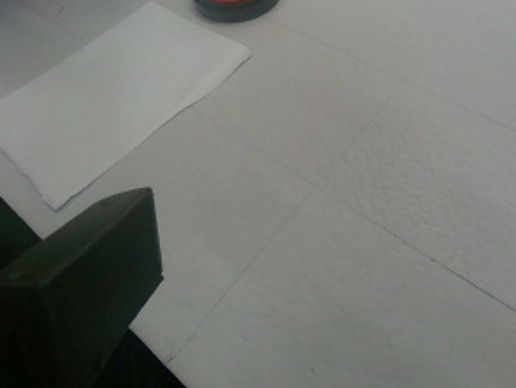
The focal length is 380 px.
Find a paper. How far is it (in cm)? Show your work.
Pixel: (71, 122)
Opposite edges: (16, 163), (195, 25)
Span in pixels = √((195 - 16)² + (163 - 25)²) = 226 px
Physical span ≈ 14.7 cm
Depth = focal length × physical span / span in pixels = 380 × 14.7 / 226 = 24.7 cm
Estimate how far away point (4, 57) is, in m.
0.28
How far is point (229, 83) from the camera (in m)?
0.25
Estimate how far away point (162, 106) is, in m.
0.24
